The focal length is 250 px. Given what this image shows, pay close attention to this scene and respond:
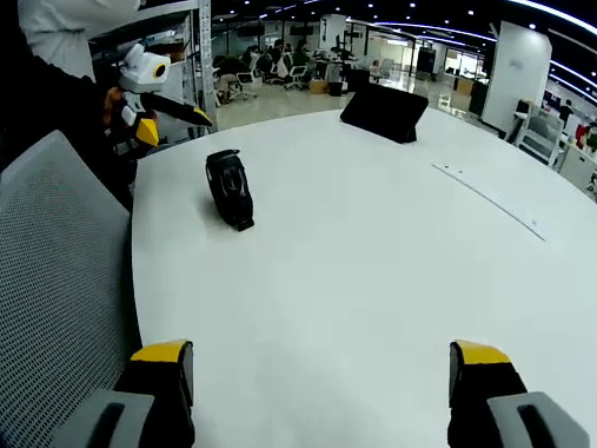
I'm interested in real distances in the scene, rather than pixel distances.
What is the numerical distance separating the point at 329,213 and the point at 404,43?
664.3 cm

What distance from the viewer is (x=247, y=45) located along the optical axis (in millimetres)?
4654

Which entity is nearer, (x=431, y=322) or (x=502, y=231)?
(x=431, y=322)

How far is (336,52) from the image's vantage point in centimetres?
419.7

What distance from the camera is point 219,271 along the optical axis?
272 mm

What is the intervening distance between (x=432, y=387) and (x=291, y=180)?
0.360m

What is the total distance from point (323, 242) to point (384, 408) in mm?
202

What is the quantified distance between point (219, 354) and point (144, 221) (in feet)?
0.864

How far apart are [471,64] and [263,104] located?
460.1 cm

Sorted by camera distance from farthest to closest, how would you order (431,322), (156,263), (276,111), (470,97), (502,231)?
(470,97), (276,111), (502,231), (156,263), (431,322)

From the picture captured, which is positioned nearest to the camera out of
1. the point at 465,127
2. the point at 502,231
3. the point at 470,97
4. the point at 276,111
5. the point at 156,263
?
the point at 156,263

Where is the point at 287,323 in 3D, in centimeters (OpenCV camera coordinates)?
(-1.1, 9.3, 22.2)

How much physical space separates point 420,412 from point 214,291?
232mm

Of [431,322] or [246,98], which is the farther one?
[246,98]

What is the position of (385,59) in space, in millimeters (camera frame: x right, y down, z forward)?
(1935, -3796, 4582)

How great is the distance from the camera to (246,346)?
0.204m

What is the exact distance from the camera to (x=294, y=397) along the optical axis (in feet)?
0.546

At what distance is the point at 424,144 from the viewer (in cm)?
57.4

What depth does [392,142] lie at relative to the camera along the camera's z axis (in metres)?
0.573

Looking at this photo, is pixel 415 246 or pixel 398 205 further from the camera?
pixel 398 205

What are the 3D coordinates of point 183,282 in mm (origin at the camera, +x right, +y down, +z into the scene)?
(-132, 66, 259)

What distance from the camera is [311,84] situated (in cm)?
399.3

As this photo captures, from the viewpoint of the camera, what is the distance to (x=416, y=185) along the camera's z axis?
0.411 m
